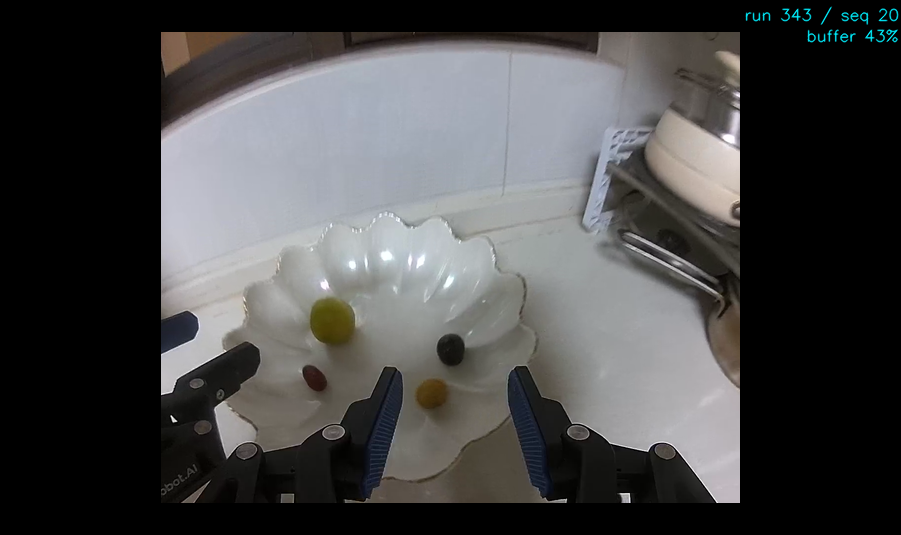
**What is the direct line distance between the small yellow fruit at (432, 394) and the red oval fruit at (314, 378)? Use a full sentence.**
A string stretched from the small yellow fruit at (432, 394) to the red oval fruit at (314, 378) would measure 11.4 centimeters.

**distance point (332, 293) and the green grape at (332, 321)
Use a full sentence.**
The actual distance between point (332, 293) and the green grape at (332, 321) is close to 6.8 centimeters.

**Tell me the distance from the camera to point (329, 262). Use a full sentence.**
Relative to the camera, point (329, 262) sits at a depth of 33.5 centimeters.

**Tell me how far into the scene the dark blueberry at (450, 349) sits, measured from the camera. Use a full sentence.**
In this image, the depth of the dark blueberry at (450, 349) is roughly 26.7 centimeters.

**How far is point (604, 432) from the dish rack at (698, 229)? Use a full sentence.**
In the real scene, point (604, 432) and the dish rack at (698, 229) are separated by 22.4 centimeters, point to point.

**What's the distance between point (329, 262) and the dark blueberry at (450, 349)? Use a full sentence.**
Going straight from point (329, 262) to the dark blueberry at (450, 349) covers 17.6 centimeters.

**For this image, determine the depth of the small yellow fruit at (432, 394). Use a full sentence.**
The image puts the small yellow fruit at (432, 394) at a depth of 23.6 centimeters.

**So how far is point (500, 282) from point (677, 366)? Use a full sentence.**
Taking depth into account, point (500, 282) and point (677, 366) are 23.1 centimeters apart.

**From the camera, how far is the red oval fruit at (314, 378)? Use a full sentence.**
The distance from the camera to the red oval fruit at (314, 378) comes out to 25.3 centimeters.

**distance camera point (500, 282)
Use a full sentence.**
Measured from the camera, point (500, 282) is 28.3 centimeters away.

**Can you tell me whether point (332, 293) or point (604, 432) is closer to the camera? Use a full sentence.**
Comparing point (332, 293) and point (604, 432), the smaller distance from the camera belongs to point (604, 432).

